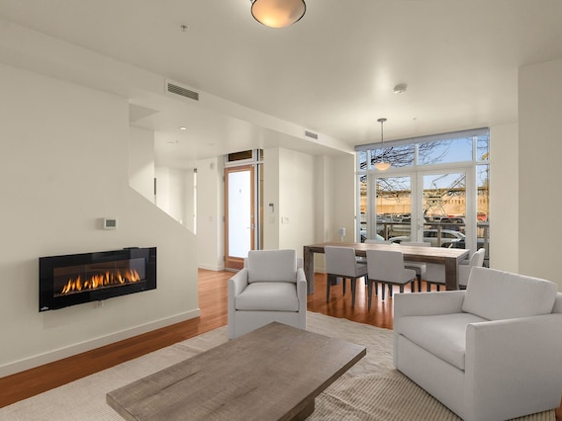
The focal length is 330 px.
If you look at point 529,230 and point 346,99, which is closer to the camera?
point 529,230

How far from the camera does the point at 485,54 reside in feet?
10.2

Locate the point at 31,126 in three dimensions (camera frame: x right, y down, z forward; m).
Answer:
(-2.17, -0.72, 2.75)

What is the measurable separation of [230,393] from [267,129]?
3.86 metres

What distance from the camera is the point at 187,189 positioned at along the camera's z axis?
27.5ft

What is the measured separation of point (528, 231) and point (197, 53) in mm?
3597

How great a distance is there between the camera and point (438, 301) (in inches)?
106

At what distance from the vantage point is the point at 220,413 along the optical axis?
145 cm

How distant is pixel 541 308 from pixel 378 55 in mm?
2388

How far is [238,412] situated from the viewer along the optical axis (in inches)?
57.5

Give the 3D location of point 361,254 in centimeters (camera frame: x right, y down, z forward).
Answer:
(113, 62, 466)

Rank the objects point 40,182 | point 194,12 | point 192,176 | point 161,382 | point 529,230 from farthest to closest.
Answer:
point 192,176 > point 529,230 > point 40,182 > point 194,12 > point 161,382

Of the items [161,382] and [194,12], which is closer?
[161,382]

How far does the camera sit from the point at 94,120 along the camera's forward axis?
3.16 metres

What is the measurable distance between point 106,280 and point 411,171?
576cm

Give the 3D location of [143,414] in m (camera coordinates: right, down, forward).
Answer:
(-0.60, 0.89, 1.41)

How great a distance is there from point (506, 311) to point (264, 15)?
2.57m

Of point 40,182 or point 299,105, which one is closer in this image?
point 40,182

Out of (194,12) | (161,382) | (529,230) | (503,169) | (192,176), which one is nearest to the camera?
(161,382)

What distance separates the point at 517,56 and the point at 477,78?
503 mm

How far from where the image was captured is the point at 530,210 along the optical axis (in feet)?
10.8

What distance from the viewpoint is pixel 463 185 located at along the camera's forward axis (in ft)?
20.2

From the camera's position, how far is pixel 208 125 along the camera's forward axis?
177 inches
